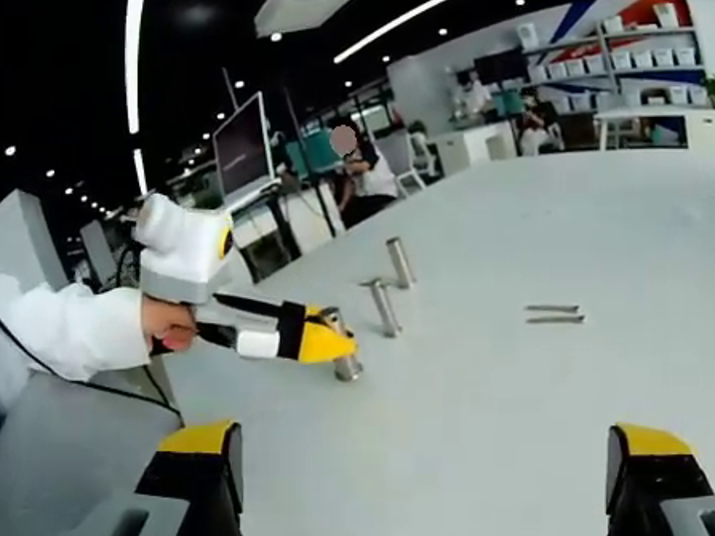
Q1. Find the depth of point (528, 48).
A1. 416.6 centimeters.

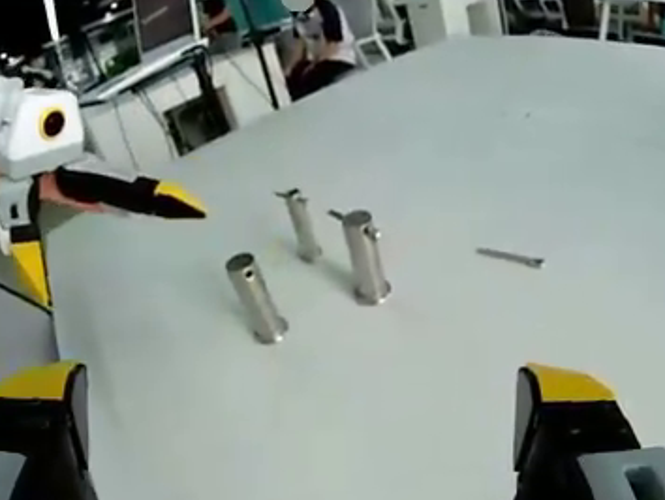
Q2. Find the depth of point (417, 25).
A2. 318.1 centimeters.

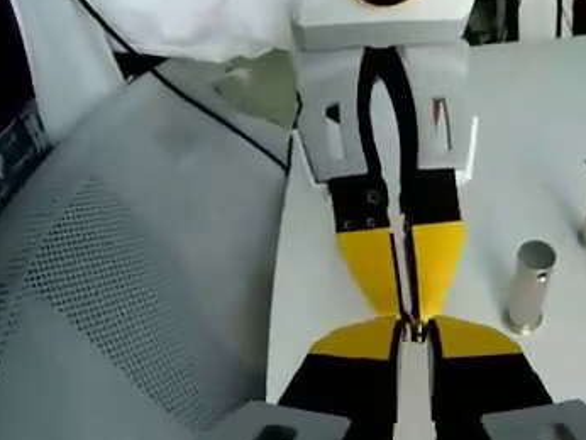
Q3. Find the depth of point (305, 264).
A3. 27.8 centimeters.

